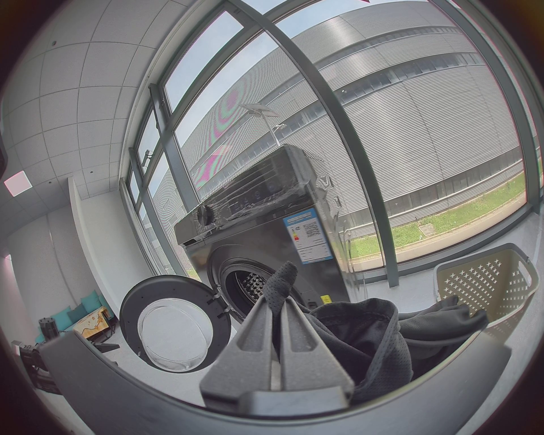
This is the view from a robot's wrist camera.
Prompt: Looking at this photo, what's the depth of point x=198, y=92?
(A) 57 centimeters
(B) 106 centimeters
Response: B

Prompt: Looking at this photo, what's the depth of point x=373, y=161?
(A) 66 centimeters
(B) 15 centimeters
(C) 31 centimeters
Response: A

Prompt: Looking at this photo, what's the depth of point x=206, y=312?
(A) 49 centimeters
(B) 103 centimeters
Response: A

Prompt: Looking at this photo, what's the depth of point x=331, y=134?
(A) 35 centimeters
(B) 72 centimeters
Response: B

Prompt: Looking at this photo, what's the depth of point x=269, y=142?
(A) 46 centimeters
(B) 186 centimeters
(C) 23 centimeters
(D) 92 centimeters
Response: D

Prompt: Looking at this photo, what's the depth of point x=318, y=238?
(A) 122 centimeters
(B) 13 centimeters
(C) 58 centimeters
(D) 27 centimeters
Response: D

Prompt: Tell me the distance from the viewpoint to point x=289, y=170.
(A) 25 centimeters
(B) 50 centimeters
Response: A

